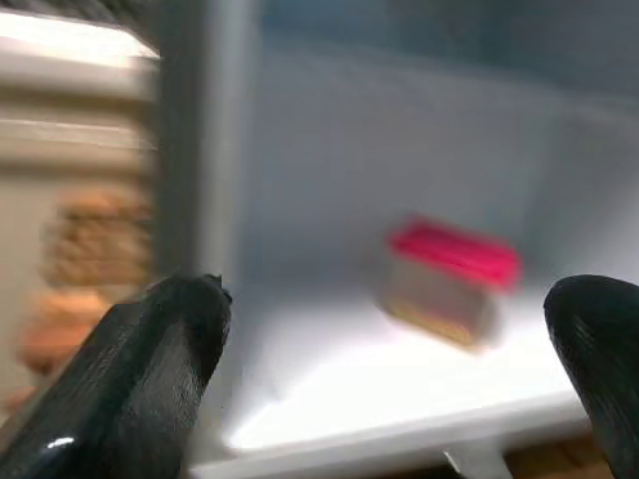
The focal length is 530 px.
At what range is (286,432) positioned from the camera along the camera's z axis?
30.3 cm

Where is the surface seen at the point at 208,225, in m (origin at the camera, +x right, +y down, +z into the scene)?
(-0.044, -0.005, 0.213)

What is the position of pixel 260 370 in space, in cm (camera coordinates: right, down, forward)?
(-3.8, 8.4, 34.2)

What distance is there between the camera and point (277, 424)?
1.005ft

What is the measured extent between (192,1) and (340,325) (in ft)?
0.877

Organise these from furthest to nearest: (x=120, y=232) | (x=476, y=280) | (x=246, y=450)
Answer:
1. (x=120, y=232)
2. (x=476, y=280)
3. (x=246, y=450)

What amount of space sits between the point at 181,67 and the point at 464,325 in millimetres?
277

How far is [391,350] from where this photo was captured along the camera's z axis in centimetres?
37.8

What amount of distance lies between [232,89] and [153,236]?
0.066 m

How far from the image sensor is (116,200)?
0.606 meters

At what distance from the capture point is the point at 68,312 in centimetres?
41.0

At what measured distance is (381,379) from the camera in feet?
1.158

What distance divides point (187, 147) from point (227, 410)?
0.173m

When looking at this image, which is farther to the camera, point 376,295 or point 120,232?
point 120,232

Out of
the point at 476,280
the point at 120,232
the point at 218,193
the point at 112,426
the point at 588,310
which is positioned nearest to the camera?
the point at 112,426

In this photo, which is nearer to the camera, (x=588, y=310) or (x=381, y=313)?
(x=588, y=310)

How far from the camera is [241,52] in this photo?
0.188 metres

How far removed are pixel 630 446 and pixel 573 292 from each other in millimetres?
27

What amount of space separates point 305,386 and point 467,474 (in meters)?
0.118

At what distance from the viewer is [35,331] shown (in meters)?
0.396

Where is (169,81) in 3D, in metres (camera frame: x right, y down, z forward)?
(-0.052, -0.054, 0.185)

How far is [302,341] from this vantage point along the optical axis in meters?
0.371

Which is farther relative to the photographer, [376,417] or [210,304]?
[376,417]
